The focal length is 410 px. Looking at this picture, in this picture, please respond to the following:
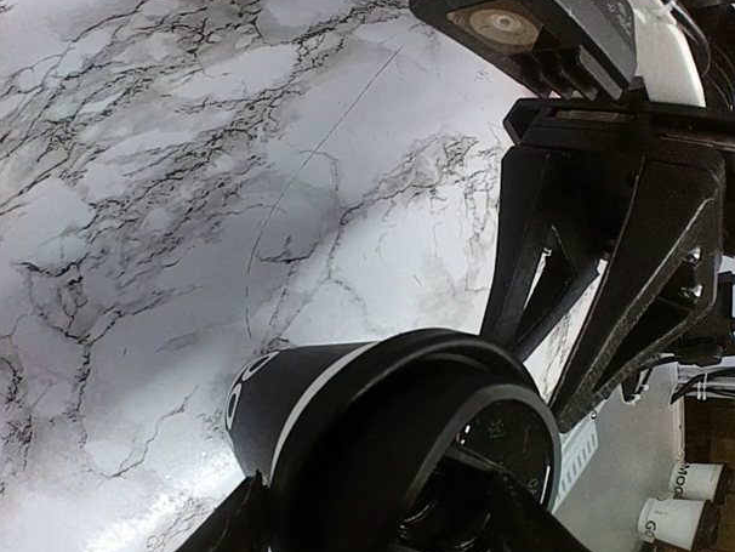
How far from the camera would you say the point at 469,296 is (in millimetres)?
265

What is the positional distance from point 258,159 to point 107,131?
7.6 cm

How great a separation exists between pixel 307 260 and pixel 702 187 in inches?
6.72

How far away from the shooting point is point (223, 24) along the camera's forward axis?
184 millimetres

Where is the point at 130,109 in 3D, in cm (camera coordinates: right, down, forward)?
(-11.0, -7.7, 15.8)

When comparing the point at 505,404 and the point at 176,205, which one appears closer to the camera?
the point at 505,404

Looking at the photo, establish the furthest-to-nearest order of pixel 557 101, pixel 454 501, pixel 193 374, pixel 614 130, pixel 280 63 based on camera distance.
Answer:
pixel 280 63
pixel 193 374
pixel 557 101
pixel 614 130
pixel 454 501

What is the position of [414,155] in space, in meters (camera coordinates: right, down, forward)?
(0.029, -0.075, 0.248)

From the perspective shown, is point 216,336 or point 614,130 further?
point 216,336

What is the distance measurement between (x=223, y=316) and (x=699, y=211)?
0.597ft

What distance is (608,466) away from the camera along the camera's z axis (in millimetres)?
388

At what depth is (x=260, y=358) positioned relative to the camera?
0.186 meters

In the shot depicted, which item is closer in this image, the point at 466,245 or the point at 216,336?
the point at 216,336

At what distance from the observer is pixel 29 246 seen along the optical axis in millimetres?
132

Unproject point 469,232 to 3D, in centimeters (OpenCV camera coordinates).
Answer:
(6.9, -3.0, 26.9)

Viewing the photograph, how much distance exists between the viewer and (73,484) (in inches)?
5.17

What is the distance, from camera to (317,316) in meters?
0.204

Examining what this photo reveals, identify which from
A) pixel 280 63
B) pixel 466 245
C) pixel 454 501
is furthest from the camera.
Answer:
pixel 466 245

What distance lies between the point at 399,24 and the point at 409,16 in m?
0.016

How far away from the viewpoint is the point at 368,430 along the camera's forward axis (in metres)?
0.077

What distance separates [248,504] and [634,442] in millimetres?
554

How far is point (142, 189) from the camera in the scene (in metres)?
0.162

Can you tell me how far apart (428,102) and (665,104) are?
0.601 feet
